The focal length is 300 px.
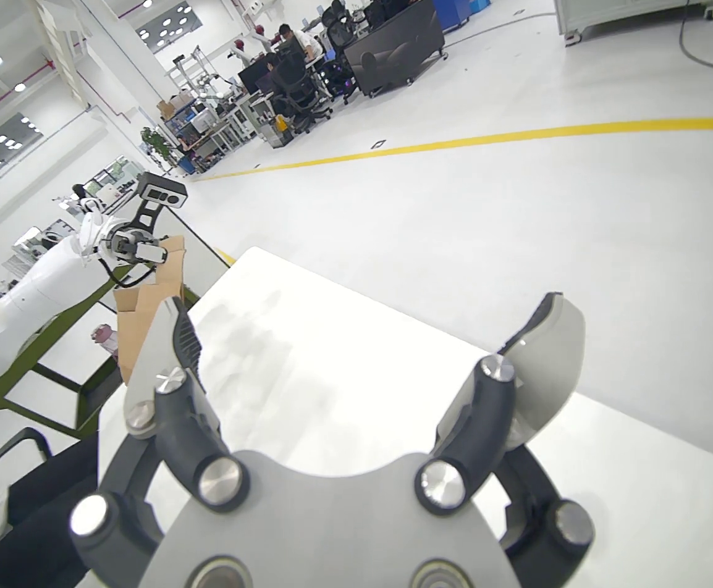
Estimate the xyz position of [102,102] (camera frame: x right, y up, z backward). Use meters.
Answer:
(-5.460, 4.081, -5.510)

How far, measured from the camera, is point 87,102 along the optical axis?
5.310 meters

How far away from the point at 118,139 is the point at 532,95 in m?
7.736

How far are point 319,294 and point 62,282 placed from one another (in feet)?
1.468

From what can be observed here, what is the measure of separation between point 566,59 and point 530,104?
28.11 inches

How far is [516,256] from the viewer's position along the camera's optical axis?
1168 mm

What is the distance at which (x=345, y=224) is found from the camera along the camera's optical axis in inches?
79.39

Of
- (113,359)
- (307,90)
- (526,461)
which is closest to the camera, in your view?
(526,461)

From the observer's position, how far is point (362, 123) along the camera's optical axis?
3.345 m

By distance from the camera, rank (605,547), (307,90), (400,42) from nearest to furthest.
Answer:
(605,547), (400,42), (307,90)

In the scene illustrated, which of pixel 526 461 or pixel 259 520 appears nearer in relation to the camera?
pixel 259 520

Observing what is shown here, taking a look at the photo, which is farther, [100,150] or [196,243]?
[100,150]

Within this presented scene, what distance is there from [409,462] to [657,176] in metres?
1.610

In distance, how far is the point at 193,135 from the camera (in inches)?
207.08

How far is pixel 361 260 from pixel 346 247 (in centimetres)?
20.8

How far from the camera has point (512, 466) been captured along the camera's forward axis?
81 millimetres

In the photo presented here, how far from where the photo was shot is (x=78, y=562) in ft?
1.952

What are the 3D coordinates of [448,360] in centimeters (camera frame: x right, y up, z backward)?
(10.9, -7.8, -36.0)

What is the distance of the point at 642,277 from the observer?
87.8 cm

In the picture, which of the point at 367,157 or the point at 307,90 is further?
the point at 307,90

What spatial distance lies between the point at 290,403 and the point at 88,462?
2.372ft

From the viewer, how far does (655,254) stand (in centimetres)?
89.6

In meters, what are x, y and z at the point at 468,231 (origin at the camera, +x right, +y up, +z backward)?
(0.529, 0.304, -1.396)
